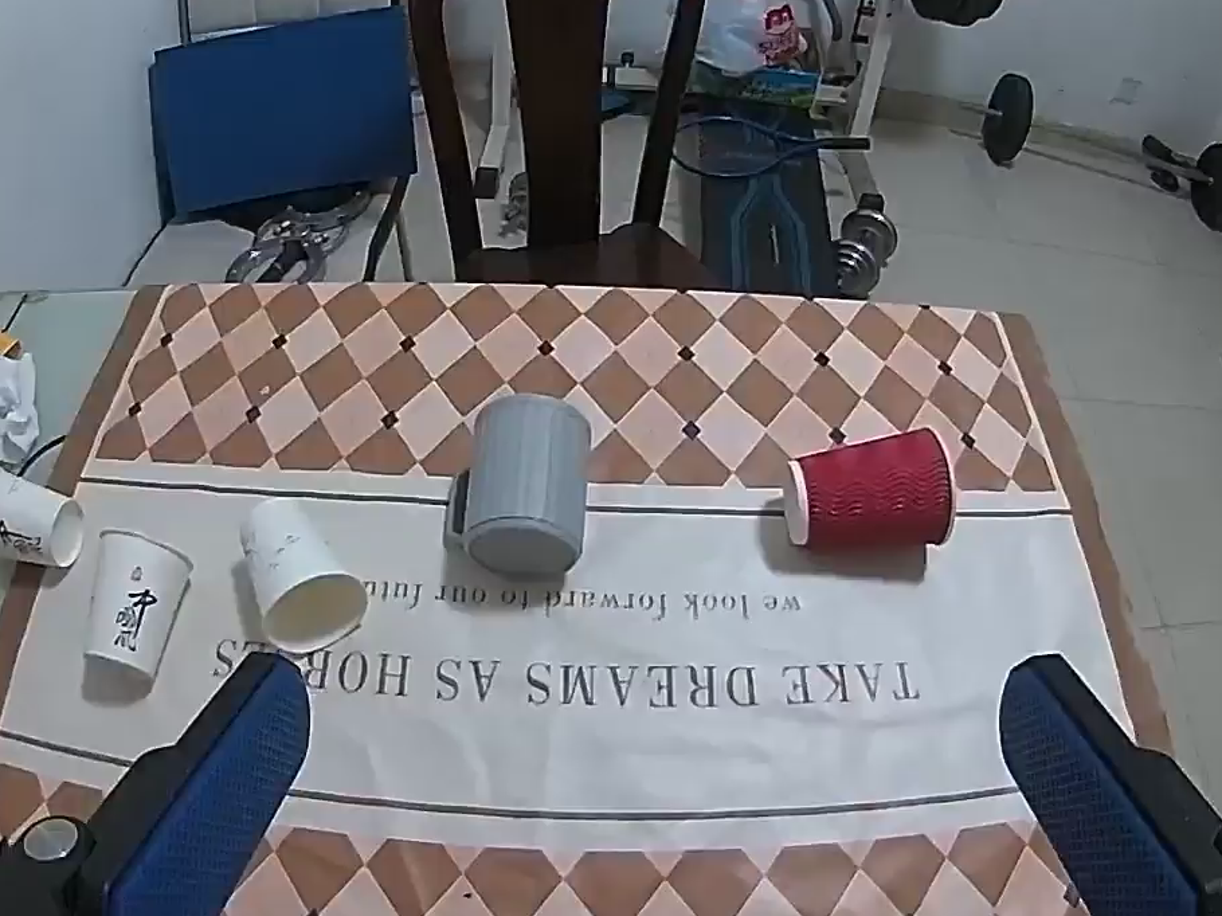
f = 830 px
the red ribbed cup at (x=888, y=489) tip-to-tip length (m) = 0.122
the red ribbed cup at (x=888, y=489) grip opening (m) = 0.076
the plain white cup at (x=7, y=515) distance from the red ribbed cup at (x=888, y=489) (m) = 0.664
